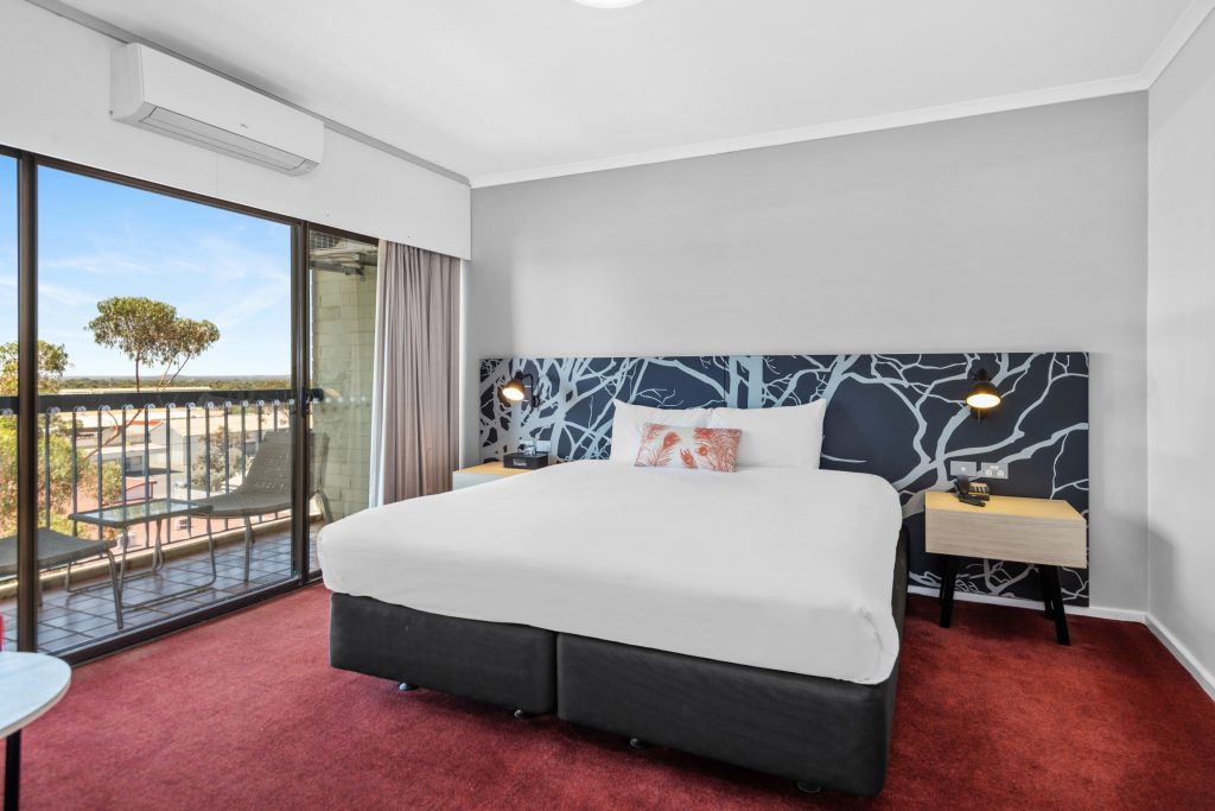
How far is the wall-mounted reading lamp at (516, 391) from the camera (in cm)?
438.3
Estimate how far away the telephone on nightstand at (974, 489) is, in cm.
314.1
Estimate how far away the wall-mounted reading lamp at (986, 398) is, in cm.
312.1
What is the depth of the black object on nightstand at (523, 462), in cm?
421.5
